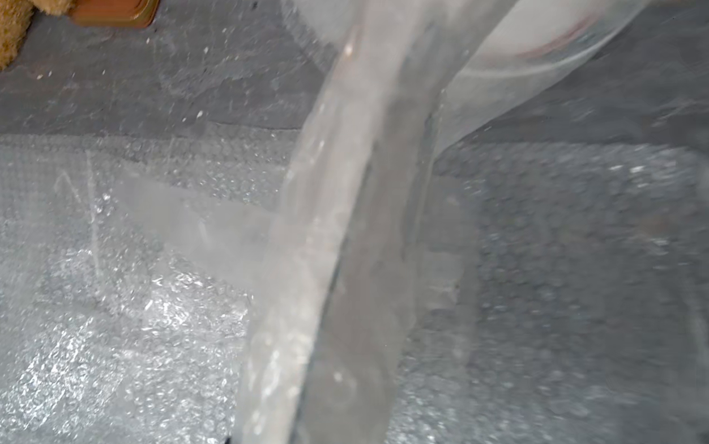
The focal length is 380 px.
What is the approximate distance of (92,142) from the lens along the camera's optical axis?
1.106ft

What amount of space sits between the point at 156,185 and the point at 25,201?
145mm

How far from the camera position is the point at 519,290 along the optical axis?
0.30 m

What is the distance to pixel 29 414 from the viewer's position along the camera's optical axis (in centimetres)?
25.9

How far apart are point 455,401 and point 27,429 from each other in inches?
13.24

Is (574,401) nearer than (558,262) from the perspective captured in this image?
Yes

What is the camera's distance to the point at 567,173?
32.6 cm

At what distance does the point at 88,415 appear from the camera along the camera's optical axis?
0.856 ft

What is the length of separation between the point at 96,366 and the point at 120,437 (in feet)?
0.19

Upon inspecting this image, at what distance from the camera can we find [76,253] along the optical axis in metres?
0.30

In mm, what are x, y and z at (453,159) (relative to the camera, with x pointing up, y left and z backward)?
(45, -72, -329)

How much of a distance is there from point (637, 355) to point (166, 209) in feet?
1.16

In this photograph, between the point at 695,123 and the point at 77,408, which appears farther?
the point at 695,123

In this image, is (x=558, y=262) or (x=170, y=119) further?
(x=170, y=119)

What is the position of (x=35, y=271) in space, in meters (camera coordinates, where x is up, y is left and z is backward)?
(-0.043, 0.296, -0.295)

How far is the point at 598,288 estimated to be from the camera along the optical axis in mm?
300

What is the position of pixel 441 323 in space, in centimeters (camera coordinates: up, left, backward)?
(-6.8, -5.7, -28.9)

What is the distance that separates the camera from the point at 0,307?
285 mm

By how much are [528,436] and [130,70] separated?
44.9 cm

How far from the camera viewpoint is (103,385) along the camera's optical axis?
0.27m

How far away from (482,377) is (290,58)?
294mm
